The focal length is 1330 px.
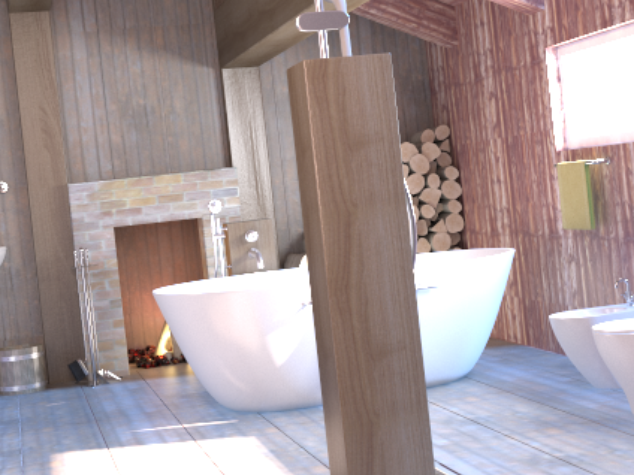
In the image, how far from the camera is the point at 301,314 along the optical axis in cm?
655

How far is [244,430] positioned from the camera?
20.8 ft

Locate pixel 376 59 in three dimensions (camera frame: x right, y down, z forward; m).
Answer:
(0.17, -0.51, 3.76)

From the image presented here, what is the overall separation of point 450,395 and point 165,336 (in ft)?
10.8

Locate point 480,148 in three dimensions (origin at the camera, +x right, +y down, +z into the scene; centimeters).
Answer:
(107, -58, 859)

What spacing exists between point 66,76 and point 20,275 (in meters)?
1.36

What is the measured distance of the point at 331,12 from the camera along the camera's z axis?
401 centimetres

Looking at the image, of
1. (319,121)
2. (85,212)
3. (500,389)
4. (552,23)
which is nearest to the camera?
(319,121)

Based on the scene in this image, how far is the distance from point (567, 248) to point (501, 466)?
2628 millimetres

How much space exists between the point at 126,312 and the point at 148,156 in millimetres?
1642

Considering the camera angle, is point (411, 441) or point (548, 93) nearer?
point (411, 441)

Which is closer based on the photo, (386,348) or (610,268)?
(386,348)

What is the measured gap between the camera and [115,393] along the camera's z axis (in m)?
8.07

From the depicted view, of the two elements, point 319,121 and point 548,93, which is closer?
point 319,121

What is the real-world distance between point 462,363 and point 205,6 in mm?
3488

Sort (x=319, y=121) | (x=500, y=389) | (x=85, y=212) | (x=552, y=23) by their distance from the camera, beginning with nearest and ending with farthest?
1. (x=319, y=121)
2. (x=500, y=389)
3. (x=552, y=23)
4. (x=85, y=212)

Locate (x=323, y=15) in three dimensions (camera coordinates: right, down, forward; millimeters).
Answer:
(21, -674, 4006)

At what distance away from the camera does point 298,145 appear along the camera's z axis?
3.92 m

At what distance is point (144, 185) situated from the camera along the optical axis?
8.86 meters

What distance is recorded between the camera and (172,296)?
6.65 meters

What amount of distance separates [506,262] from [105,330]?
3.03 meters

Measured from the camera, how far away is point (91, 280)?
28.8 ft

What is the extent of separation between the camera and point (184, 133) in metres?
9.12
